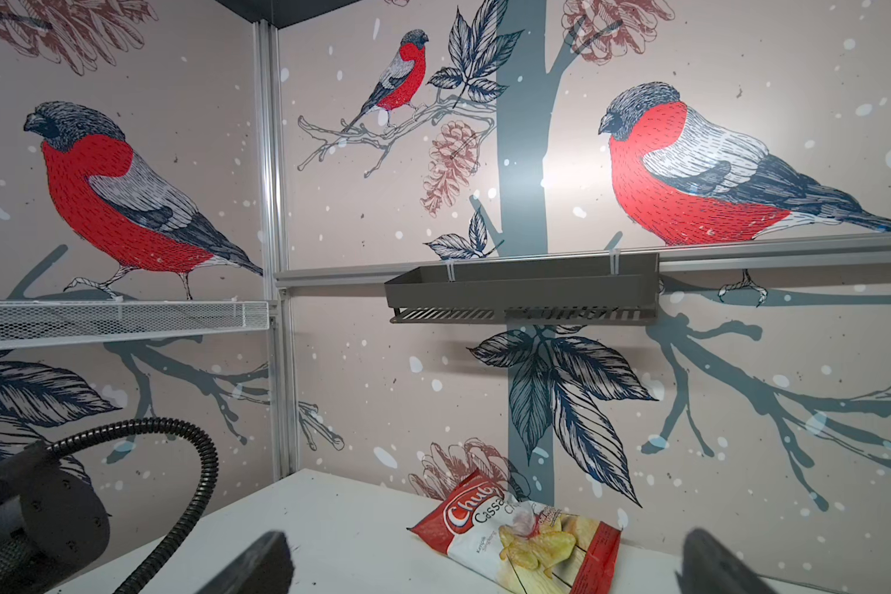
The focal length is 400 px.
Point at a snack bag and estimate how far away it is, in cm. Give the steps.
Position in the image: (540, 550)
Opposite edges: (447, 496), (609, 585)
Size in the image = sqrt((609 - 447)**2 + (585 - 496)**2) = 185 px
Real size ~ 25.5 cm
Distance from the camera = focal length * real size / size in the image = 400 * 25.5 / 185 = 55.1 cm
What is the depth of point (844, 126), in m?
0.504
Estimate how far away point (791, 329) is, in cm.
54.1
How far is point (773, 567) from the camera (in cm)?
56.1
